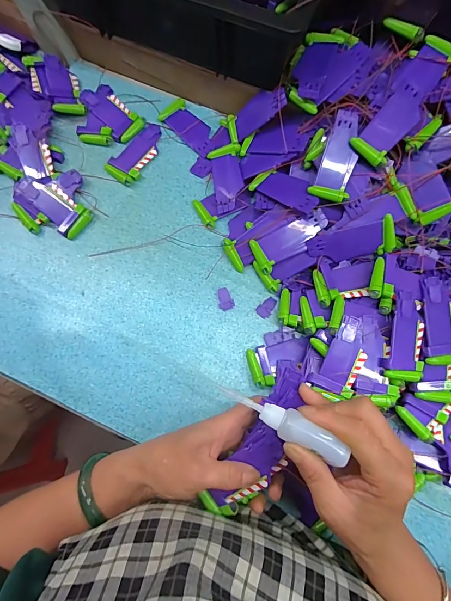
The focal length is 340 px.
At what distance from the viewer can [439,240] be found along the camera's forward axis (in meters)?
0.375

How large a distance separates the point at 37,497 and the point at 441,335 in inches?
17.52

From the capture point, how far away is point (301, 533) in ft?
1.064

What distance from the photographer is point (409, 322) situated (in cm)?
34.6

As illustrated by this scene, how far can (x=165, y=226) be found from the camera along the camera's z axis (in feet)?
1.387

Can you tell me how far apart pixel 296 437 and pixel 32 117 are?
0.487 metres

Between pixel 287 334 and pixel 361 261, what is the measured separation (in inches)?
4.67

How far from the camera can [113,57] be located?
0.462 m

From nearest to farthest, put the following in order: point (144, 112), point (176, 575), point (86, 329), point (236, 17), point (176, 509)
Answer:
point (176, 575), point (176, 509), point (236, 17), point (86, 329), point (144, 112)

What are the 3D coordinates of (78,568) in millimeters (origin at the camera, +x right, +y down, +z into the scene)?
(-100, 181, 228)

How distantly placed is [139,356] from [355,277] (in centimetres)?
26.2

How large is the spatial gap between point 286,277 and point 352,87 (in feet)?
0.707

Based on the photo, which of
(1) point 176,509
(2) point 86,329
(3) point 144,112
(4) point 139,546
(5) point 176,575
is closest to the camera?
(5) point 176,575

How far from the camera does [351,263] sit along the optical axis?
38.5 cm

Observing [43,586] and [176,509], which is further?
[176,509]

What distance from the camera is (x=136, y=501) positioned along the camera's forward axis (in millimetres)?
299

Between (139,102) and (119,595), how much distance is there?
0.521 metres

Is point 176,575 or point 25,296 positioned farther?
point 25,296

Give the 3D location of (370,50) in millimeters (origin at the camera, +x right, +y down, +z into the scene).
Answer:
(158, -271, 365)

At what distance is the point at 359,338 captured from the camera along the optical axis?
1.134ft

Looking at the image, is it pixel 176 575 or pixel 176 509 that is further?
pixel 176 509

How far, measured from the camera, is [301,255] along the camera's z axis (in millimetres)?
387

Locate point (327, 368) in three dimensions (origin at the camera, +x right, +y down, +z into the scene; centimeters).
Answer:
(10.3, 7.0, 34.3)
